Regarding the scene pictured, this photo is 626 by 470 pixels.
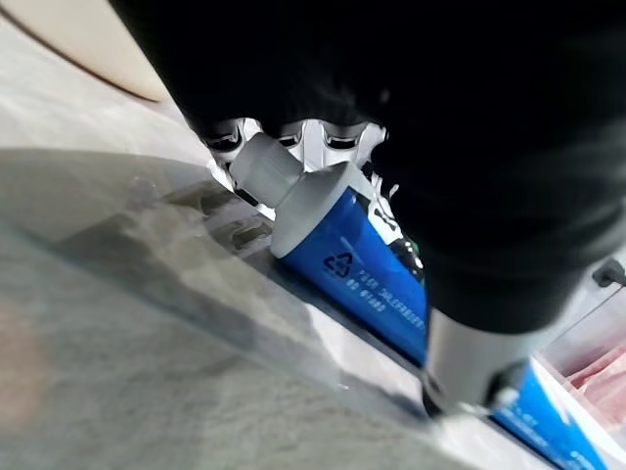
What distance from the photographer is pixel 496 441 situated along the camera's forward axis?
6.87 inches

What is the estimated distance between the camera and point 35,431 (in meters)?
0.065

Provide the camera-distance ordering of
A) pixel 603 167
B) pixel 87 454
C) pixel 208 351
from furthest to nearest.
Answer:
pixel 208 351 → pixel 87 454 → pixel 603 167

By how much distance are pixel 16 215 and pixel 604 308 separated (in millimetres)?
993

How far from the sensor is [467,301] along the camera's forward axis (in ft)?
0.237

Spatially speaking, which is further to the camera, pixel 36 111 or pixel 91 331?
pixel 36 111

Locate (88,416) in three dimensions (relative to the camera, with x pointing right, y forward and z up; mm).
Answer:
(-56, 73, -39)

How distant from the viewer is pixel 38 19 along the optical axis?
165 millimetres

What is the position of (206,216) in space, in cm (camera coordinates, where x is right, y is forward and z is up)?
(-5.7, 15.1, 1.9)

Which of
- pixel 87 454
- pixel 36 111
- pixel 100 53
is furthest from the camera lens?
pixel 100 53

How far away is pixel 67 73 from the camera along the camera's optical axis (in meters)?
0.168

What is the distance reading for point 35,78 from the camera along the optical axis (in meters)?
0.140

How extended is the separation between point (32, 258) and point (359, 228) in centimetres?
12.0

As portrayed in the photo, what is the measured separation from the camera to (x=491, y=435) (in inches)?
6.88

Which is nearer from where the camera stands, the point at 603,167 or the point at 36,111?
the point at 603,167

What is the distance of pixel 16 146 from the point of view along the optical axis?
102 millimetres

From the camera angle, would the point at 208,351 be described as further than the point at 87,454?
Yes

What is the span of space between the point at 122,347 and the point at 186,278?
32 millimetres

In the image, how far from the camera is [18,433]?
0.063 metres

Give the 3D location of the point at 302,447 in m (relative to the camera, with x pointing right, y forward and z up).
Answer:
(-0.006, 0.099, -0.063)

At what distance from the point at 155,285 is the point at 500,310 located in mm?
103

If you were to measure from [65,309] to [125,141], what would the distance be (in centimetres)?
10.6
